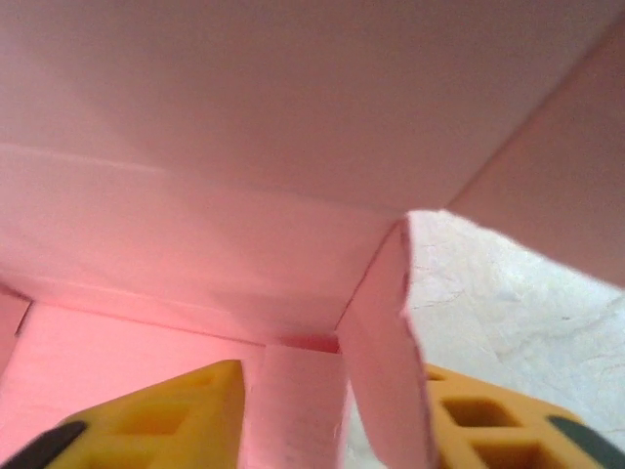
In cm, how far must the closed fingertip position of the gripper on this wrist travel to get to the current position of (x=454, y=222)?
16.9

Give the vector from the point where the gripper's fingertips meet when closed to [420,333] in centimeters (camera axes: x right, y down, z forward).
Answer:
(5.8, 1.7, 10.9)

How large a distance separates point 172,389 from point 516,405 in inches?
2.50

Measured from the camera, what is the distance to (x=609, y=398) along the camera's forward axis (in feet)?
0.657

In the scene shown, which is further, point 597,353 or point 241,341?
point 597,353

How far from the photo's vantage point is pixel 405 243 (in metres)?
0.068

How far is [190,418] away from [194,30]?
5.9 cm

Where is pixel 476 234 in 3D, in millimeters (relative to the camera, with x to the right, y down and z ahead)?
(101, -1, 230)

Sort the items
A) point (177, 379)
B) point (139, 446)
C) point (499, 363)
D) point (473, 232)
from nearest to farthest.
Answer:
point (139, 446) → point (177, 379) → point (499, 363) → point (473, 232)

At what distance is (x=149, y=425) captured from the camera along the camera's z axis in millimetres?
73

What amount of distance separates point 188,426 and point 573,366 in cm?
22.0

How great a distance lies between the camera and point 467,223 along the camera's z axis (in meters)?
0.232

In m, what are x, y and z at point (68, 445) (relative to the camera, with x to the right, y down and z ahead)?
(-0.037, 0.032, 0.058)

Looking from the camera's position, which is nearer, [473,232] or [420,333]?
[420,333]

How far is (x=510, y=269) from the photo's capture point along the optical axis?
224 millimetres

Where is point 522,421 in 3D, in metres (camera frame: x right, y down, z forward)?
(0.035, 0.030, 0.061)

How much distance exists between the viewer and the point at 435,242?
0.224m

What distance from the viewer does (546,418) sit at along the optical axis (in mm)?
62

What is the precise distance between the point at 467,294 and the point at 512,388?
52mm

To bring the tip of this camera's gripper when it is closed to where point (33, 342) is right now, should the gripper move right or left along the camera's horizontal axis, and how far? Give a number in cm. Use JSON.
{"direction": "left", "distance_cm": 12.7}

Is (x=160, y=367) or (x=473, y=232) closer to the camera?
(x=160, y=367)

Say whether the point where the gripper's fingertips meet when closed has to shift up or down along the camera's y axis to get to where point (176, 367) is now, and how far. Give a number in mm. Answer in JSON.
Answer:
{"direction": "down", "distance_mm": 25}

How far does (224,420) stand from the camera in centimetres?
7.5

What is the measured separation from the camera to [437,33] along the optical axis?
38 mm

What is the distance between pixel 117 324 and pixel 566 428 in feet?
0.582

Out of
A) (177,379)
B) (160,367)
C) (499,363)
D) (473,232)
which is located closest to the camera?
(177,379)

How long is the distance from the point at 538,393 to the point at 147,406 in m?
0.201
